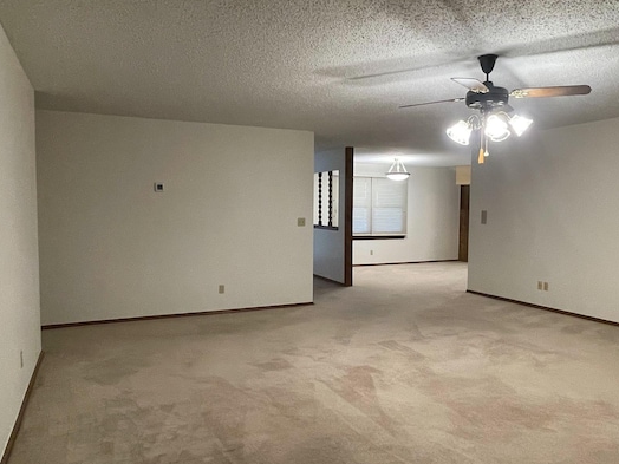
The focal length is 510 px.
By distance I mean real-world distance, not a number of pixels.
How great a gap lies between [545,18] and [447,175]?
30.4ft

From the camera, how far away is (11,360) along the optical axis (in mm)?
3016

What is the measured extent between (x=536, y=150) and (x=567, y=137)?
18.8 inches

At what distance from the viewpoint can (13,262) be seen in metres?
3.24

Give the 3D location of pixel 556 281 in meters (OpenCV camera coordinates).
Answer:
(3.06, 0.61, 6.11)

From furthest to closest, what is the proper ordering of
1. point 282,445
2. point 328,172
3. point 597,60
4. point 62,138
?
point 328,172, point 62,138, point 597,60, point 282,445

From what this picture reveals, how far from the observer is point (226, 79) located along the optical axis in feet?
13.0

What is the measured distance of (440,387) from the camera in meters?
3.60

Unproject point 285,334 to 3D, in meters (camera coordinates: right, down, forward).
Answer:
(-0.24, 1.04, 5.14)

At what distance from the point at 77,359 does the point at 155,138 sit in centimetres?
256

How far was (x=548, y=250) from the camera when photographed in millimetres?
6202

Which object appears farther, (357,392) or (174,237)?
(174,237)

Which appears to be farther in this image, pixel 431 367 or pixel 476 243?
pixel 476 243

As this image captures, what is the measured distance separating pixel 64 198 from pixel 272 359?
2884 mm

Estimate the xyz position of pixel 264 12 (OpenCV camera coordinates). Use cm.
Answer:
(-23, -112, 260)

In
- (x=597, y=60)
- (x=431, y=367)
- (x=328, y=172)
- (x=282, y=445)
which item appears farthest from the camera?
(x=328, y=172)

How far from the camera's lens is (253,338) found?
5.00 metres

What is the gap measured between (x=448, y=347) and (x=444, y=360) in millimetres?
405

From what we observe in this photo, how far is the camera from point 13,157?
129 inches

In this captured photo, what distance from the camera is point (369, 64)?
11.5 feet

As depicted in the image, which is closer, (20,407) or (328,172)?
(20,407)

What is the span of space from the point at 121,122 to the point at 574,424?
5079mm

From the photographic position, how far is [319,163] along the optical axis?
9.16 meters
